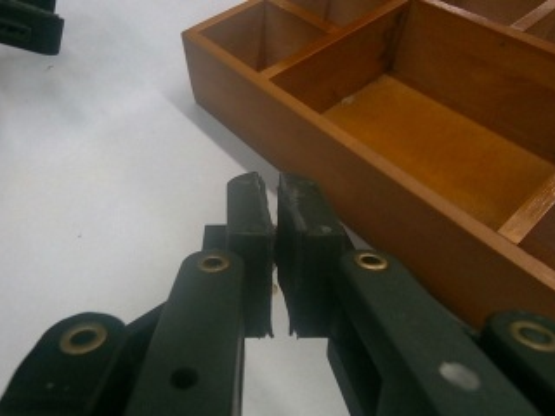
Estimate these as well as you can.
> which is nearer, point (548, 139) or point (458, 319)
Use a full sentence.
Of point (548, 139) and point (458, 319), the lower depth value goes to point (458, 319).
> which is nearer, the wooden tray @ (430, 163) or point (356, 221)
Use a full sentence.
Of the wooden tray @ (430, 163) and point (356, 221), the lower depth value goes to point (356, 221).
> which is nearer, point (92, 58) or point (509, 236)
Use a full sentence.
Of point (92, 58) and point (509, 236), the lower depth value goes to point (509, 236).
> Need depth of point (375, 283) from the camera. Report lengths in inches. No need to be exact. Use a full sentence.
Point (375, 283) sits 3 inches from the camera.
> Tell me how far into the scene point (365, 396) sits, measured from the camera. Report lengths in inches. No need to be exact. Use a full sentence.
The z-distance from the camera to point (365, 396) is 3 inches.
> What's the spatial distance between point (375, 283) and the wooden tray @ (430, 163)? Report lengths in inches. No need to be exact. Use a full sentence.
Point (375, 283) and the wooden tray @ (430, 163) are 7 inches apart.
